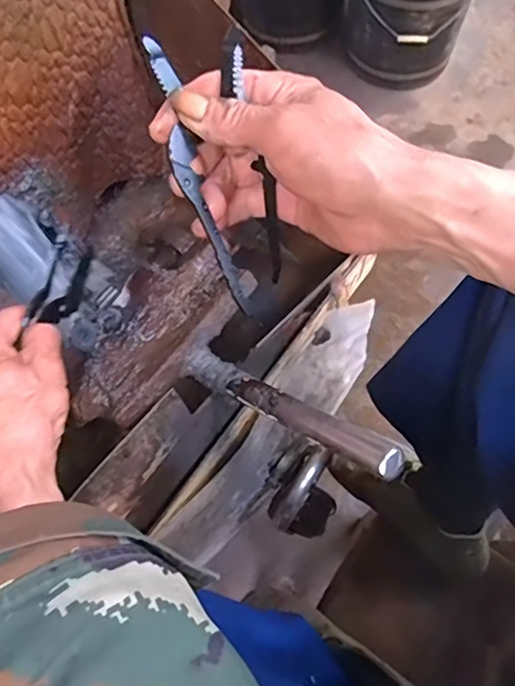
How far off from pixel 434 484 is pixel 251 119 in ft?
1.552

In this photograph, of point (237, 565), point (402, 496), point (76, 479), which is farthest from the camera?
point (237, 565)

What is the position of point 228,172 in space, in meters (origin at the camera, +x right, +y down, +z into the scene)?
(-0.017, -0.101, 0.323)

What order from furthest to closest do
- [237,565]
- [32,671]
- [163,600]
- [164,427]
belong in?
1. [237,565]
2. [164,427]
3. [163,600]
4. [32,671]

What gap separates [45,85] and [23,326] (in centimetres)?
24.8

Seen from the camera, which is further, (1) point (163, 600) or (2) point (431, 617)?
(2) point (431, 617)

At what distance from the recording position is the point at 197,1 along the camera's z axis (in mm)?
428

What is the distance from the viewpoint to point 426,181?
25.6cm

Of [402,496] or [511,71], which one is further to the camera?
[511,71]

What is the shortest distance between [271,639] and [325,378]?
0.314 meters

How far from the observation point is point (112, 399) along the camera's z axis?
1.289 ft

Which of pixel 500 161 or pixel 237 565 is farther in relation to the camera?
pixel 500 161

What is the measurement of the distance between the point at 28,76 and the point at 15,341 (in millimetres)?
245

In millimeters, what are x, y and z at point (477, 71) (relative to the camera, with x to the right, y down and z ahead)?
(703, -871, 1745)

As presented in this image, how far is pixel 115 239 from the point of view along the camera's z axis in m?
0.645

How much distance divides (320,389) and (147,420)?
0.277m

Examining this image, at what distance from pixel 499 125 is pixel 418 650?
1.495 meters

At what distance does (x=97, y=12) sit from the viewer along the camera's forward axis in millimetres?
479

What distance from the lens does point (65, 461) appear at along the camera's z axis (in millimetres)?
516

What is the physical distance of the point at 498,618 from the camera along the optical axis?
0.659 meters

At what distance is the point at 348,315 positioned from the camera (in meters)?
0.540

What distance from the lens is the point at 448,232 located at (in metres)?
0.269

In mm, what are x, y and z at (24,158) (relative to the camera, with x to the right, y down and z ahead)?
(-206, -163, 482)
